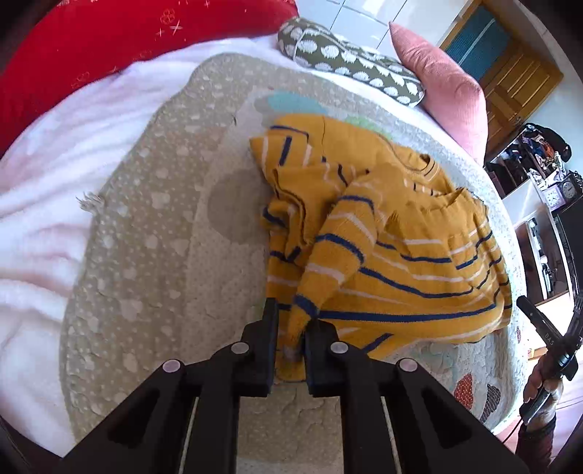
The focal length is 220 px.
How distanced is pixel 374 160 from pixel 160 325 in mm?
289

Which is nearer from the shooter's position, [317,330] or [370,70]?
[317,330]

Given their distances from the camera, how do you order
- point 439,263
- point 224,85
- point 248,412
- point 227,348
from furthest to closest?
point 224,85
point 439,263
point 248,412
point 227,348

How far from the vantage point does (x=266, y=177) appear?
0.609ft

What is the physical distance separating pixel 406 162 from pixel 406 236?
0.160 meters

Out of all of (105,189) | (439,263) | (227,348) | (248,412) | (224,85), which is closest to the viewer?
(227,348)

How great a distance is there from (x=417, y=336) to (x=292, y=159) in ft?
0.584

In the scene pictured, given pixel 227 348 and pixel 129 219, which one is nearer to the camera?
pixel 227 348

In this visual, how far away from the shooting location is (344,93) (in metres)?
0.345

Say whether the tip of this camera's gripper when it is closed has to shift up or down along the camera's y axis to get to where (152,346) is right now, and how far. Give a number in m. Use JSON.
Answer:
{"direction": "down", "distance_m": 0.033}

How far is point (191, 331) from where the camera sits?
0.135 meters

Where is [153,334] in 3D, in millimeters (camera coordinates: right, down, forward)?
(-92, 61, 123)

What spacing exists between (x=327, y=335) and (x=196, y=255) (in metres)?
0.119

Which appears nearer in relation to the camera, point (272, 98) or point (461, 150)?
point (272, 98)

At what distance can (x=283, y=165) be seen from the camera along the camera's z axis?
182 millimetres

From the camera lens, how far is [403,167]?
11.13 inches

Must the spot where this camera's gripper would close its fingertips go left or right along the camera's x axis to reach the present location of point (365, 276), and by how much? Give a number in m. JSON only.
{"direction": "right", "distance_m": 0.058}

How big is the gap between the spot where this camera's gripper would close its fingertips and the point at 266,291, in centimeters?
3.6

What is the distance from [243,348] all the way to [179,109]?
10.64 inches

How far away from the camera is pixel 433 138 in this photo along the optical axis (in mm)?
435

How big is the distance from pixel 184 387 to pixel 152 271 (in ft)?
0.371

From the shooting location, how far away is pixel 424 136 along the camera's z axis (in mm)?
410

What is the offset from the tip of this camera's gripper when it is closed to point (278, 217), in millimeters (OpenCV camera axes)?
(-9, -57, 43)

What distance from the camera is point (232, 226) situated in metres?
0.182

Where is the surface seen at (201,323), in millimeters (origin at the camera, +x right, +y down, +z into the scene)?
(-62, 55, 141)

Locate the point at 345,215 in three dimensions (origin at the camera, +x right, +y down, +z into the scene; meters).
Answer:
(0.037, -0.019, 0.143)

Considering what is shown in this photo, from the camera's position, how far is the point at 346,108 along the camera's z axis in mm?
325
